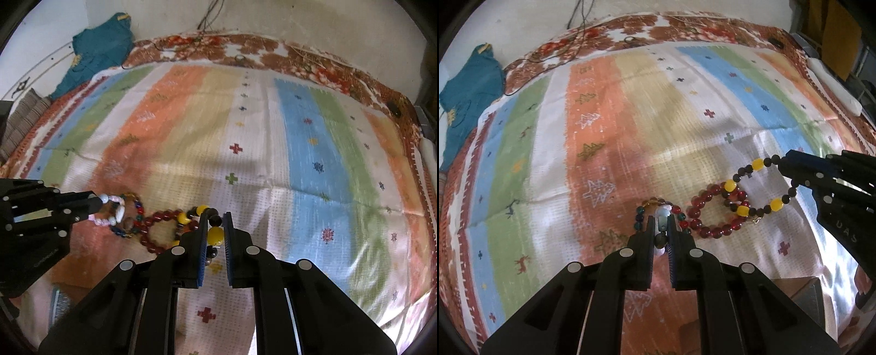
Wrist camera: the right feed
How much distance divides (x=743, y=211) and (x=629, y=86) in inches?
11.35

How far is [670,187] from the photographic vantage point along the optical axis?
19.8 cm

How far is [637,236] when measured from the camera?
0.097m

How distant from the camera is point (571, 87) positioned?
293 millimetres

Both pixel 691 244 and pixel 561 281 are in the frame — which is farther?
pixel 691 244

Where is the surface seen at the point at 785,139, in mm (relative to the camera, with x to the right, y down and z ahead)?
(221, -73, 230)

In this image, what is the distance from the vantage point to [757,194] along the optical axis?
19.0cm

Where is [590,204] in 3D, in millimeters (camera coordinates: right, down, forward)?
(-84, 30, 188)

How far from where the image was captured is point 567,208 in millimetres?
183

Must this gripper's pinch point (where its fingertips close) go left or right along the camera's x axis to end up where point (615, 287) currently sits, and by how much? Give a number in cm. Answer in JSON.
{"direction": "left", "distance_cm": 1.8}

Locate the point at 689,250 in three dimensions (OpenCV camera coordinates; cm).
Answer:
(1.5, 3.6, 8.0)

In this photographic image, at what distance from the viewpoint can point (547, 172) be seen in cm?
20.3

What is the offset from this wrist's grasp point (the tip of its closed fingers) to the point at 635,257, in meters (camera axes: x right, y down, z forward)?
(-0.012, 0.003, -0.054)

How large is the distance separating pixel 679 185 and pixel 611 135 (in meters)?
0.122

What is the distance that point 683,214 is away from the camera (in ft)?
0.604

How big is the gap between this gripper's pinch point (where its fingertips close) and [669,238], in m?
0.035

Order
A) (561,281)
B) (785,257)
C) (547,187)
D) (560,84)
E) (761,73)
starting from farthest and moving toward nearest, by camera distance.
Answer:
(761,73) → (560,84) → (547,187) → (785,257) → (561,281)

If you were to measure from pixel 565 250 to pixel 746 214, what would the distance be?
0.215 metres

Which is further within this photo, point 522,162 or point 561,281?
point 522,162

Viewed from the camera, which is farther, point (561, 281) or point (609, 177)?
point (609, 177)

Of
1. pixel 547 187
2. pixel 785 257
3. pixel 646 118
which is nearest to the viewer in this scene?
pixel 785 257

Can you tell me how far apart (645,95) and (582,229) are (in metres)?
0.236

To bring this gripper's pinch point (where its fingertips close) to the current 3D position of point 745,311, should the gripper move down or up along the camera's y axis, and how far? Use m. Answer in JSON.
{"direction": "down", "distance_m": 0.018}

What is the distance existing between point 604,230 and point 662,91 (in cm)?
25.0

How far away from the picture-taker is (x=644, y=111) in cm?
25.2

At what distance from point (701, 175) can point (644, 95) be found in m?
0.178

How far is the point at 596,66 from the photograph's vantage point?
0.336 meters
